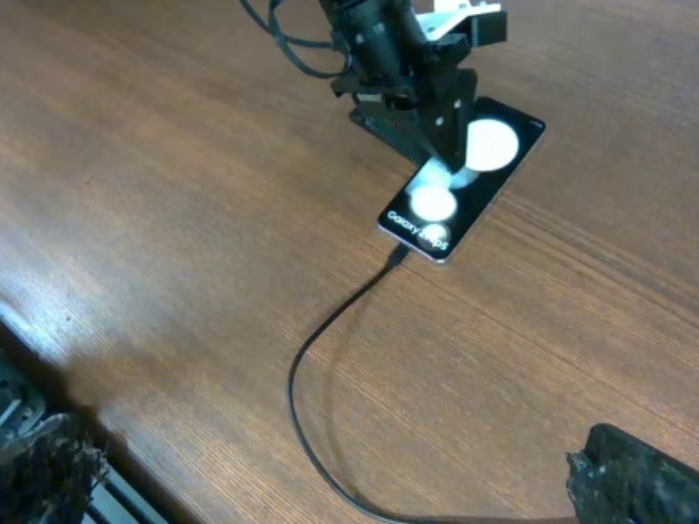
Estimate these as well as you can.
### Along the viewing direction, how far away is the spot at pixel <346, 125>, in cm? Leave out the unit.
50.2

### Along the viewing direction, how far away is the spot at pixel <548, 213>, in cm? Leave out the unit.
42.7

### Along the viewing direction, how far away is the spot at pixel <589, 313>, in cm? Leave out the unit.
38.7

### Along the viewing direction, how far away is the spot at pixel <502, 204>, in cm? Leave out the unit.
43.7

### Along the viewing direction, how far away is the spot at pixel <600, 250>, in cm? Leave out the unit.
40.6

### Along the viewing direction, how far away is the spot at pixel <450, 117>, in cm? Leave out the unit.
38.9

